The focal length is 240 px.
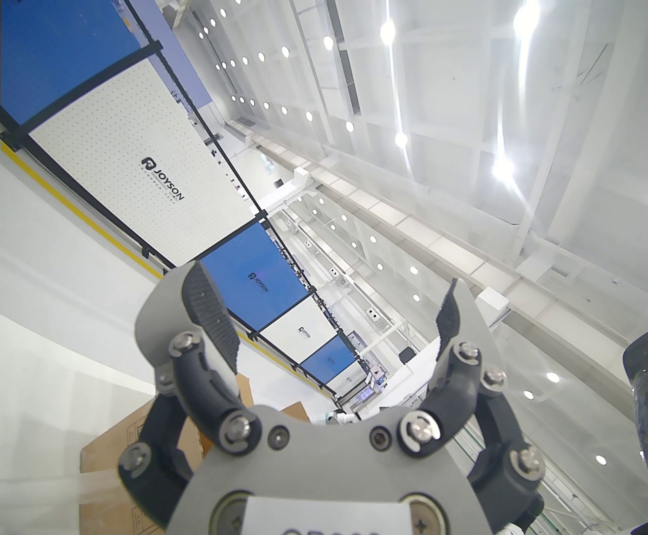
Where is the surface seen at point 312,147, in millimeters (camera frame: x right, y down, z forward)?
(-1074, -6999, 13970)

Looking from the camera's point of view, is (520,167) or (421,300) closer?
(520,167)

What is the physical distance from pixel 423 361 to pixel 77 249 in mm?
7886

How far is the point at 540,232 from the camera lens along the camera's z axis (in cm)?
717.0

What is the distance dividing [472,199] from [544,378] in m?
6.53

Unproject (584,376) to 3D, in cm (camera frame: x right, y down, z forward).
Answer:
(718.9, 309.2, 621.6)

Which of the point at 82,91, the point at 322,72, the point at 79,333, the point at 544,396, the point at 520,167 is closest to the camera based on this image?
the point at 79,333

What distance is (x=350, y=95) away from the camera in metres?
10.19

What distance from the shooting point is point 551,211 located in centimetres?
657.3

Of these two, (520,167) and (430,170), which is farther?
(430,170)

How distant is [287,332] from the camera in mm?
3796

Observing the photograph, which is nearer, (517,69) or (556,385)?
(517,69)

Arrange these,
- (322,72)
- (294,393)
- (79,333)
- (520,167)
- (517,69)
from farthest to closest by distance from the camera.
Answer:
(322,72) → (520,167) → (517,69) → (294,393) → (79,333)

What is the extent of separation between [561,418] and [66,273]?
507.56 inches

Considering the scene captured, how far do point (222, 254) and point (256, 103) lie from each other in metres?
16.95

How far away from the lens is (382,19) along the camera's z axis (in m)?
7.25

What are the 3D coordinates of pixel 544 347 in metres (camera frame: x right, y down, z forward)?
(6.419, 2.424, 6.902)

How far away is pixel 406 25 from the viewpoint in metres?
6.80

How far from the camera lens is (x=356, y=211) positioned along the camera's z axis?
39.415 feet

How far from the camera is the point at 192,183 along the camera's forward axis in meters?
2.05

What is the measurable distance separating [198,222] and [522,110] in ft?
26.23

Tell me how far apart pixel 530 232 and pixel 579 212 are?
1.48 meters

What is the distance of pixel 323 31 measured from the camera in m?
8.89
